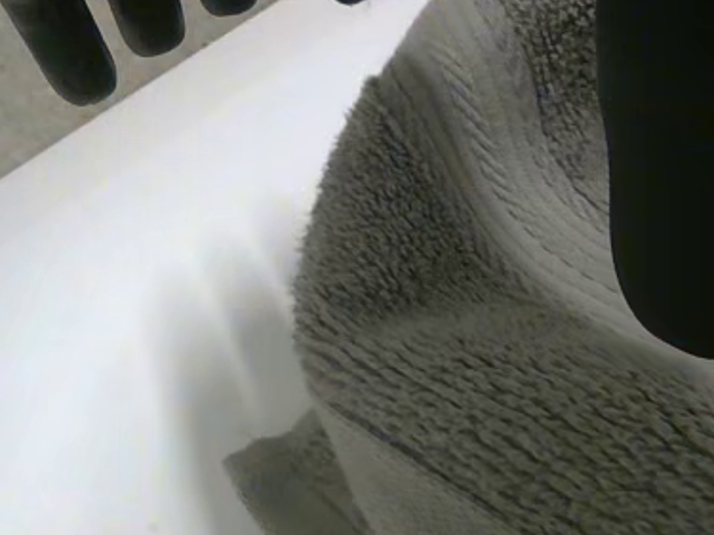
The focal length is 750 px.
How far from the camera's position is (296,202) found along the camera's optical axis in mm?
349

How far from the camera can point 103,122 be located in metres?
0.544

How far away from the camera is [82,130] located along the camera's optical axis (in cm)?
55.4

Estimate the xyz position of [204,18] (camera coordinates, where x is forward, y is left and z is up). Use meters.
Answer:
(0.567, 0.118, 0.194)

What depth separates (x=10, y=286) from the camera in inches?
16.05

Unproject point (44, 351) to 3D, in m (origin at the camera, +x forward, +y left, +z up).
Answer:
(0.339, 0.141, -0.038)

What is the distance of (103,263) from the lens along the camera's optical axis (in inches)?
14.89

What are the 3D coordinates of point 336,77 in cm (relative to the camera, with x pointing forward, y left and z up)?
(43.8, 1.2, 11.3)

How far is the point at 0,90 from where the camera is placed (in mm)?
541

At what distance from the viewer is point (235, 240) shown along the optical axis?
34.4 cm

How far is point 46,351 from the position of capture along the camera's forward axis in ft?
1.111

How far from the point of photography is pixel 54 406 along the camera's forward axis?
1.000ft
